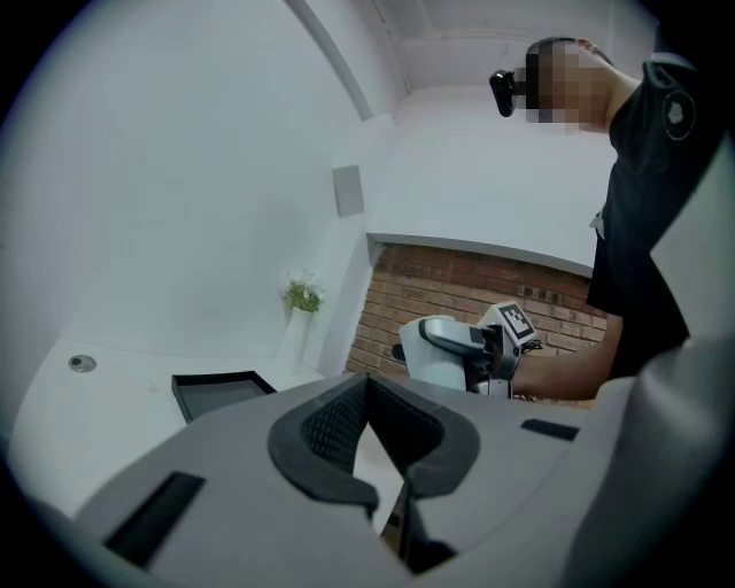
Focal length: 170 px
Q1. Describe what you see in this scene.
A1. A fisheye view looks past dark gripper jaws toward a white table with a black-rimmed tray and a white vase of flowers, set against pale walls. On the right, a person in dark clothes with a device strapped to their head is holding a piece of equipment with a black-and-white marker on it. Part of the background is a brick surface.

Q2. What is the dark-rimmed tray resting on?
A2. The tray is on the white table.

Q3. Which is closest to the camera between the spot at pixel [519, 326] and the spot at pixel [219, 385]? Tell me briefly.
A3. The spot at pixel [519, 326] is nearer.

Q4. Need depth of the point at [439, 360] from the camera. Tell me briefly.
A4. 178 mm.

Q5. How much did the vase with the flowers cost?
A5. Can't tell from the photo.

